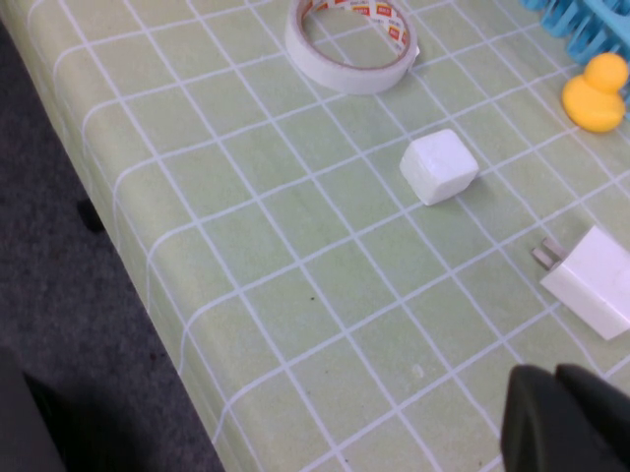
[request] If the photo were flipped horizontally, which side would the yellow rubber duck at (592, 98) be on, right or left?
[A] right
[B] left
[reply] [B] left
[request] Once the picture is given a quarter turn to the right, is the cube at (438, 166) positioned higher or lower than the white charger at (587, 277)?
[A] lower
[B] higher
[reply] [B] higher
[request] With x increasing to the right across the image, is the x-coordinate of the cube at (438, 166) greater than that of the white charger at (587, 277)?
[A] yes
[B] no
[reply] [B] no
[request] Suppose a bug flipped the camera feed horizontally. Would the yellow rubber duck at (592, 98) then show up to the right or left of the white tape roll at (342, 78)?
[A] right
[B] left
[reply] [B] left
